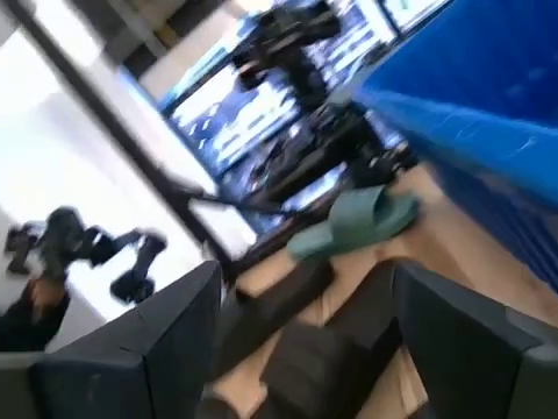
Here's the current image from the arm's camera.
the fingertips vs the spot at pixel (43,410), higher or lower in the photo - higher
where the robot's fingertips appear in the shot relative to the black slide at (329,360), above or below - above
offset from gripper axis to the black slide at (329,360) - right: 41 mm / down: 199 mm
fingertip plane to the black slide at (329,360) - 185 mm
